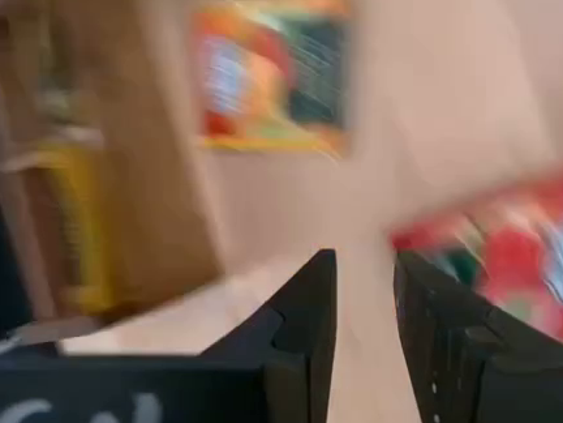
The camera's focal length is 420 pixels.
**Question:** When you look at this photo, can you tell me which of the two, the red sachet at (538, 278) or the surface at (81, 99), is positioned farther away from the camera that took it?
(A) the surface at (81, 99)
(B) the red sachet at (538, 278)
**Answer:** A

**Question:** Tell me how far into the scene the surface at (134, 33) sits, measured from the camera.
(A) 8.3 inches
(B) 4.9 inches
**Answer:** A

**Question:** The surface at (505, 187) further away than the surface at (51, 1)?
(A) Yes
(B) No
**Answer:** B

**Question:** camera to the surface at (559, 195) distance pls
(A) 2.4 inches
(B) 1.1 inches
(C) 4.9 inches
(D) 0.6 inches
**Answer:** C

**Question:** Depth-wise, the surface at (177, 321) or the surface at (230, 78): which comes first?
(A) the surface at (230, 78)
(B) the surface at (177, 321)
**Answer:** A

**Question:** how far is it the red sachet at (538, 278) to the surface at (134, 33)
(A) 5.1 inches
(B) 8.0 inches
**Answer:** B

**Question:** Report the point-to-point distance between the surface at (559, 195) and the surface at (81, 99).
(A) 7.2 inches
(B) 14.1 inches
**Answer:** A

